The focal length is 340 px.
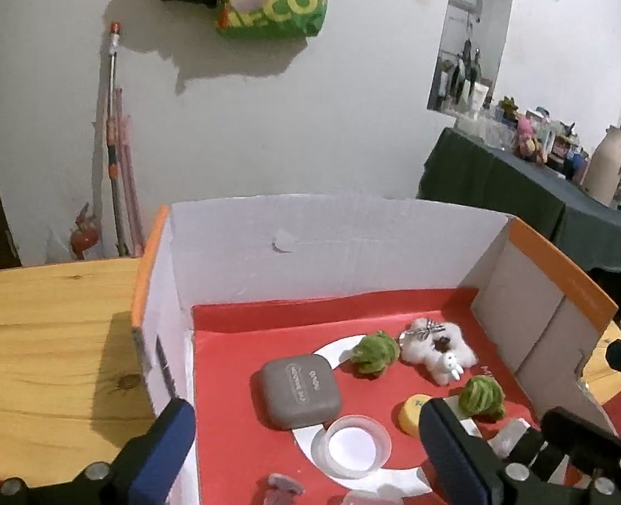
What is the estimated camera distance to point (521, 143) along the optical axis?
42.58 inches

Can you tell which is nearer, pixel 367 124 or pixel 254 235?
pixel 254 235

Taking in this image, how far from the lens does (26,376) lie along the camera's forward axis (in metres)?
0.19

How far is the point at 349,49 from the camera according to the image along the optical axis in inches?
40.93

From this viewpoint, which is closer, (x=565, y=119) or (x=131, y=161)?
(x=131, y=161)

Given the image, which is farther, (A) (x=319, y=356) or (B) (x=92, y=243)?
(B) (x=92, y=243)

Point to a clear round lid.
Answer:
(357, 446)

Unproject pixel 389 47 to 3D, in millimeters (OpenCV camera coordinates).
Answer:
(278, -753, 1049)

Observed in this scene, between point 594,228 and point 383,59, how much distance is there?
2.895ft

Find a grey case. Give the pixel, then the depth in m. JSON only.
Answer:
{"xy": [301, 392], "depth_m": 0.197}

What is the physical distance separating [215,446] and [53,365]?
159mm

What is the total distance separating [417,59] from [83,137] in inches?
49.07

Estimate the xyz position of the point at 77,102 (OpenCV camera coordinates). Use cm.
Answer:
(-82.0, -58.4, 93.4)

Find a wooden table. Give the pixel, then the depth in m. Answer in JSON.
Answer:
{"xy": [18, 349], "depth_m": 0.212}

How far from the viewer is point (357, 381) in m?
0.23

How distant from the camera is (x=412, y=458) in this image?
180 mm

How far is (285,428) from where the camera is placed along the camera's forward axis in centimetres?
18.8

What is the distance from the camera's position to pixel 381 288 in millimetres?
277

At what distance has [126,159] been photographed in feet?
3.48

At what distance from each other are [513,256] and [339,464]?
0.739 feet

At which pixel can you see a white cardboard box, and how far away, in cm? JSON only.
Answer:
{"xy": [334, 238], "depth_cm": 24.5}
